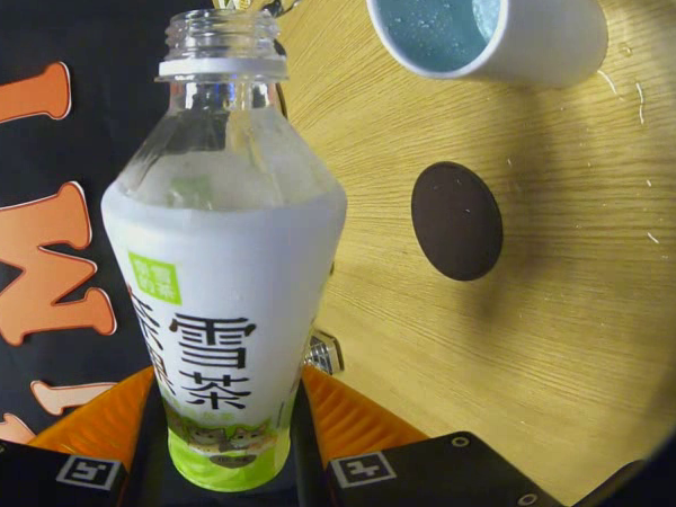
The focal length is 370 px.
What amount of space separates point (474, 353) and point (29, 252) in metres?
0.805

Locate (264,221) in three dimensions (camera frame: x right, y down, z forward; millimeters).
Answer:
(-14, -7, 69)

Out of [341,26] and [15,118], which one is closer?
[341,26]

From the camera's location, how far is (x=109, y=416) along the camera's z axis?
0.300 ft

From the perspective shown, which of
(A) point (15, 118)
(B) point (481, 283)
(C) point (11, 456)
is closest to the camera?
(C) point (11, 456)

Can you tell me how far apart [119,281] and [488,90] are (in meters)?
0.729

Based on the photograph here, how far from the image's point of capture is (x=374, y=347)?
45.3 cm

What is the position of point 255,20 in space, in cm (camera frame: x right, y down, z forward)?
(-1.5, -6.1, 6.8)

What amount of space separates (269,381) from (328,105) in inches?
15.59

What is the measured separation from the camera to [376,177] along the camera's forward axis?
37.2cm

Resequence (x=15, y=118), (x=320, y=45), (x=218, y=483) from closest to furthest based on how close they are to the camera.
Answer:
(x=218, y=483)
(x=320, y=45)
(x=15, y=118)

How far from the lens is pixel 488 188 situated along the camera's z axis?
0.822ft

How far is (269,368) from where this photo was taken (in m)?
0.094

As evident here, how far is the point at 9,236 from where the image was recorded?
21.59 inches

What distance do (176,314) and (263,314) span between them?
2.0 cm

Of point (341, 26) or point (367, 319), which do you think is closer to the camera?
point (341, 26)

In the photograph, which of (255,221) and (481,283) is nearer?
(255,221)

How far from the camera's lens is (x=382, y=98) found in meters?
0.323

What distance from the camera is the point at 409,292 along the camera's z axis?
36.8 cm

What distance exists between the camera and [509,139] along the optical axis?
219 millimetres

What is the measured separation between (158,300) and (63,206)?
73.4cm

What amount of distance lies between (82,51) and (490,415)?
39.44 inches

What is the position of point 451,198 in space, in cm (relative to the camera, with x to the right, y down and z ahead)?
(9.4, -4.7, 28.7)
